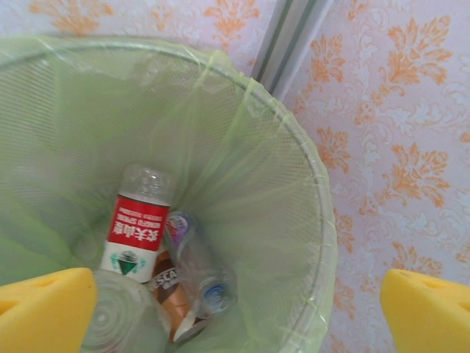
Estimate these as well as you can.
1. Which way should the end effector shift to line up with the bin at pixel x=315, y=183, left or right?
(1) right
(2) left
1
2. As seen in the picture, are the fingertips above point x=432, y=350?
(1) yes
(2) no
1
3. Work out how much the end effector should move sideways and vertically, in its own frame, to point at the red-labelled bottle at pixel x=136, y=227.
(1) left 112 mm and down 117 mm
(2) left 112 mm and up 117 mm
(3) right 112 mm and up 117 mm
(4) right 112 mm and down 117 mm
1
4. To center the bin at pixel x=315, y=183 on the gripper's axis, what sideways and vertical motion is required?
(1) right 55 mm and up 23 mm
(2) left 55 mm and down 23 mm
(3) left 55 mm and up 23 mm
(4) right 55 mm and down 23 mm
4
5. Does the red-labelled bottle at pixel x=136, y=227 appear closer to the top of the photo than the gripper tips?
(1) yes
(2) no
1
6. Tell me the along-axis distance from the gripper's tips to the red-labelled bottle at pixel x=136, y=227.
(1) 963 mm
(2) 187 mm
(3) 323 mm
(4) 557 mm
2
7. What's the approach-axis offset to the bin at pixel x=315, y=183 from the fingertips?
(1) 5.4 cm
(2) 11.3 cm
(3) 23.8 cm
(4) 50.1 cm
2
